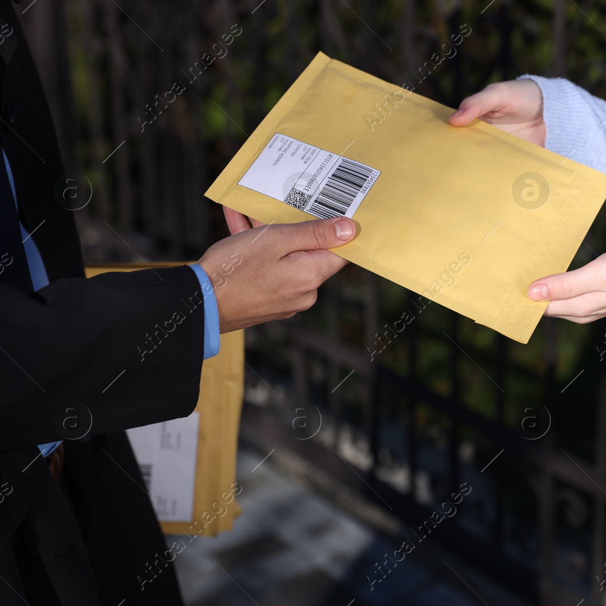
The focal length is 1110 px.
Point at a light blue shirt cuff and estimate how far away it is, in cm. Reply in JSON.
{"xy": [208, 313], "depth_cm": 76.2}
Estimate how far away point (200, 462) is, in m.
1.030
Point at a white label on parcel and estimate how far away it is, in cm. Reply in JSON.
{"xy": [311, 178], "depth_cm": 82.6}
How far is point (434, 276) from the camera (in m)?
0.780
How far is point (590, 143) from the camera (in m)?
0.927
